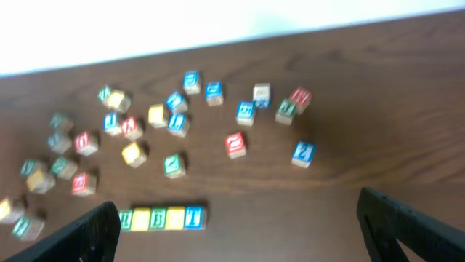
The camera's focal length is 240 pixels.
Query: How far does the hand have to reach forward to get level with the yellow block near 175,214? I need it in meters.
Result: 0.220 meters
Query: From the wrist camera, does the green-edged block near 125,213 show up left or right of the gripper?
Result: Left
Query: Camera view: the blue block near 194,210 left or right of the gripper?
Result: Left
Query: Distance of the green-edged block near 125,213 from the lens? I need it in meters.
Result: 0.401 meters
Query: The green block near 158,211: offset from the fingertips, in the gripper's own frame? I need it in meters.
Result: Left 0.121 meters, down 0.215 meters and forward 0.228 meters
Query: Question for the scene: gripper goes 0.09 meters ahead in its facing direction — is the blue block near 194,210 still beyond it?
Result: Yes
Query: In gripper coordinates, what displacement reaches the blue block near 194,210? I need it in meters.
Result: Left 0.060 meters, down 0.207 meters and forward 0.221 meters
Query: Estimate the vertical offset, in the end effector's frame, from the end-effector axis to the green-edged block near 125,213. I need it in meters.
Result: Down 0.226 meters
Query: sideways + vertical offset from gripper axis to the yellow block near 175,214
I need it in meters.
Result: Left 0.091 meters and down 0.214 meters
